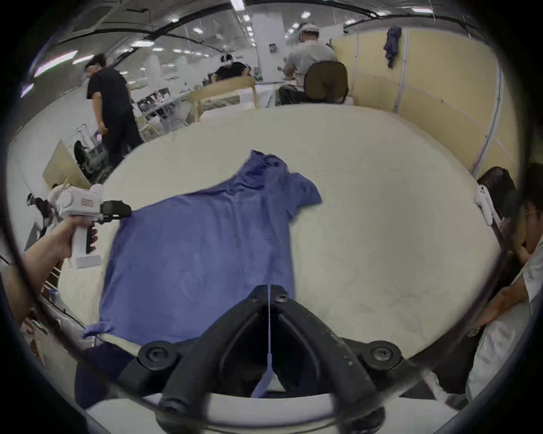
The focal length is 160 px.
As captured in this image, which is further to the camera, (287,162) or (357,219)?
(287,162)

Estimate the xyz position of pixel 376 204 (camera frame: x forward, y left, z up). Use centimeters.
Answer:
(29.1, -22.1, 2.7)

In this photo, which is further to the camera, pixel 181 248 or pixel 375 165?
pixel 375 165

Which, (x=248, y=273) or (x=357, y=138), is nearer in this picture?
(x=248, y=273)

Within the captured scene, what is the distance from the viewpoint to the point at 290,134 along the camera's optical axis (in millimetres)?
523

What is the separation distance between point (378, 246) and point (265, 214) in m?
0.213

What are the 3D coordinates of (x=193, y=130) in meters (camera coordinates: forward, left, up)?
(0.746, 0.438, 0.488)

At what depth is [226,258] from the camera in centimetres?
26.0

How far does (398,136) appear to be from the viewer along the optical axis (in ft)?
1.643

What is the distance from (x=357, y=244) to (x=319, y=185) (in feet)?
0.522

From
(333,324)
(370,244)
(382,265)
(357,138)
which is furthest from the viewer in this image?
(357,138)

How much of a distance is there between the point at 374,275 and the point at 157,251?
412 millimetres

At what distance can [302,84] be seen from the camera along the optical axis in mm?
1072

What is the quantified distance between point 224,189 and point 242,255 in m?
0.175

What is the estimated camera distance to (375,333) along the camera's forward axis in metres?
0.154

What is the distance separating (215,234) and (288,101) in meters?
1.692

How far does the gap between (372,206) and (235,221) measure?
0.919 feet

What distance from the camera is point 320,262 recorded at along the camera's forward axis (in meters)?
0.237

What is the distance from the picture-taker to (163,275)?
0.246m

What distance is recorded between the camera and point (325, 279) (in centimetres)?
21.9

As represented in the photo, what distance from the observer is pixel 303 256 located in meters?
0.247

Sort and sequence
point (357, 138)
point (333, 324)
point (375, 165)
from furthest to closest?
point (357, 138)
point (375, 165)
point (333, 324)

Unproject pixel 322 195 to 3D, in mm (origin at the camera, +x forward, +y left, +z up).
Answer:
(322, -106, 45)
